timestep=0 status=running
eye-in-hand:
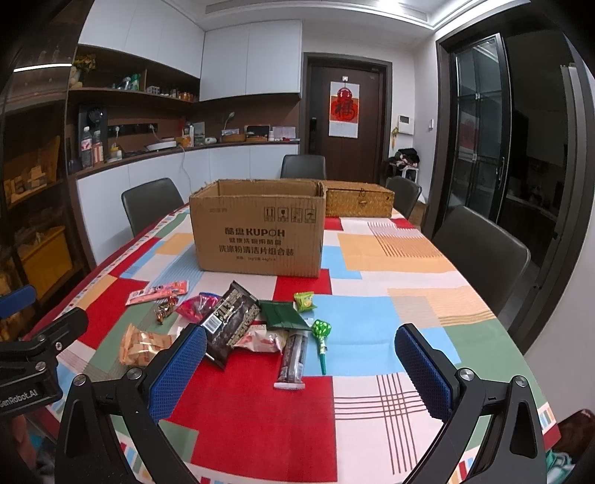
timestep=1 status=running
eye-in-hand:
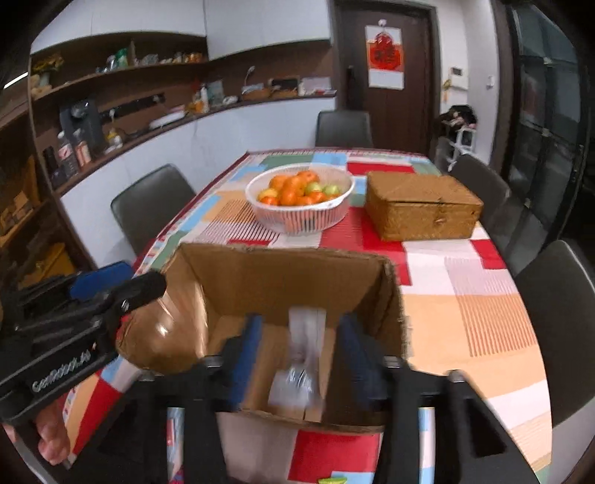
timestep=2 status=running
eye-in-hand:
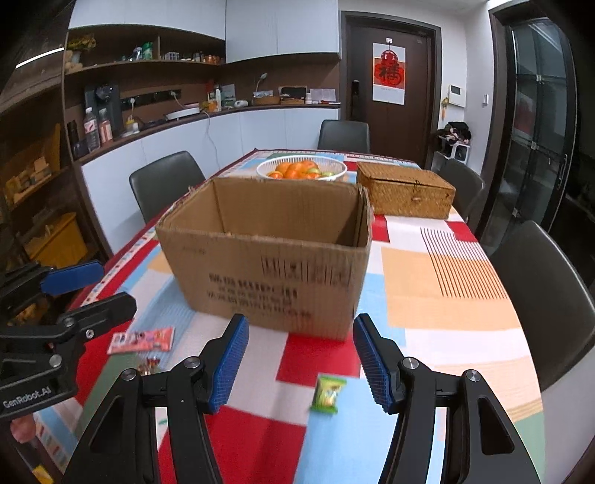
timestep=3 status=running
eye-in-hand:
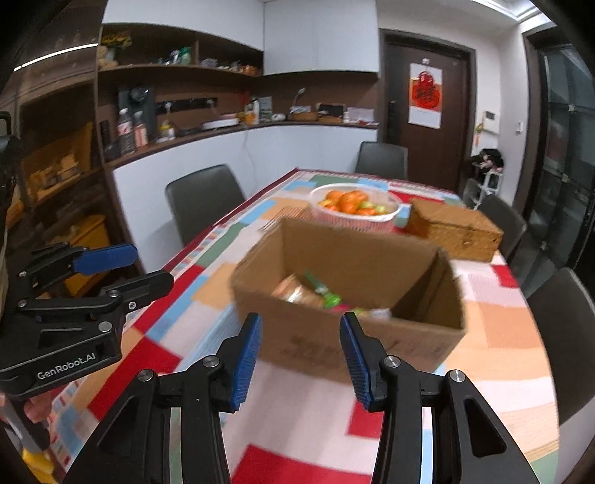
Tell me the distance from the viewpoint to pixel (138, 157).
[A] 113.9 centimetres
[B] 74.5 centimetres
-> [B] 74.5 centimetres
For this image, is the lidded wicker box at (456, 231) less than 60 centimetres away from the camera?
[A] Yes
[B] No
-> [A] Yes
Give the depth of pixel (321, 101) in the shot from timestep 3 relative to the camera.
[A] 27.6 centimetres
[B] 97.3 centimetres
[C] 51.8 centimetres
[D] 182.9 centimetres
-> [D] 182.9 centimetres
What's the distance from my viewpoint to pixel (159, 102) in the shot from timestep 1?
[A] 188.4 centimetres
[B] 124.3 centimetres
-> [B] 124.3 centimetres
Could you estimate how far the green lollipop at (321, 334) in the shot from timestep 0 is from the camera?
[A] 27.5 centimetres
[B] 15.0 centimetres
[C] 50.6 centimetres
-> [A] 27.5 centimetres
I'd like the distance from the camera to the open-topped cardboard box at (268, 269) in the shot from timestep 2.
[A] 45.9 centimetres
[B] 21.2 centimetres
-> [B] 21.2 centimetres
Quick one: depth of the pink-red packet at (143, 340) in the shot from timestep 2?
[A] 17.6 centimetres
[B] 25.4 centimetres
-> [B] 25.4 centimetres
